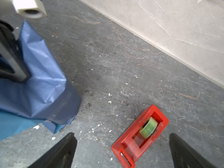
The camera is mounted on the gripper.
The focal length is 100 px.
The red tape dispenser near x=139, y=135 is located 16cm from the end effector's fingertips.
